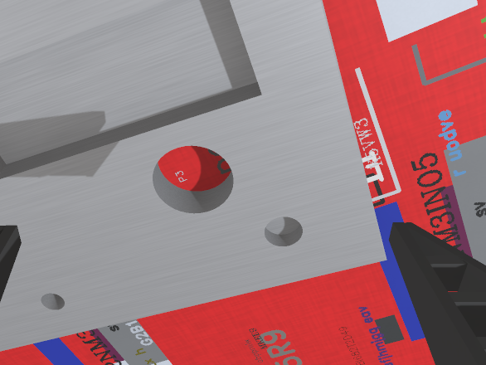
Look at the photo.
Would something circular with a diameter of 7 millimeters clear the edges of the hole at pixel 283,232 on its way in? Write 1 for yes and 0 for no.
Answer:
1
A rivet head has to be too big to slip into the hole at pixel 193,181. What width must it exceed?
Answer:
28 millimeters
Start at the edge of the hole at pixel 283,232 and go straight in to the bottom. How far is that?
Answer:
7 millimeters
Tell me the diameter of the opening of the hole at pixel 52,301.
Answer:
10 millimeters
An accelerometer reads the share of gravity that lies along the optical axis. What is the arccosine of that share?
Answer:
34 deg
